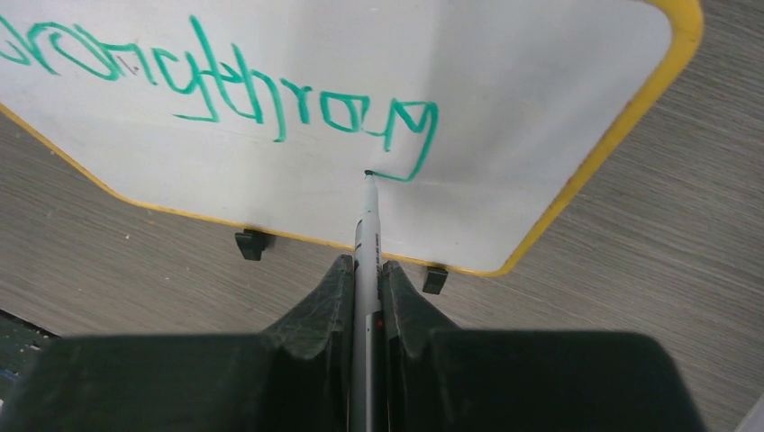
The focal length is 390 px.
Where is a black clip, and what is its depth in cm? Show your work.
Position in the image: (253, 240)
Edges: (250, 259), (256, 230)
Apparent span = √((256 - 250)² + (259 - 230)²) = 30 px
True span ≈ 2.3 cm
Distance from the camera = focal length × true span / apparent span = 390 × 2.3 / 30 = 29.9 cm
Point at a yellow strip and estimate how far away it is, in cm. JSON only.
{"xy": [683, 27], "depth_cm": 9.1}
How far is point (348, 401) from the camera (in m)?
0.087
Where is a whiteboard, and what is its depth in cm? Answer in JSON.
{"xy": [223, 105], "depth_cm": 16.3}
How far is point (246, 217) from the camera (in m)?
0.277
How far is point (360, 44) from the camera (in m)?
0.119
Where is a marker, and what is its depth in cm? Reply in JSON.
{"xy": [367, 375], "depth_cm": 9.1}
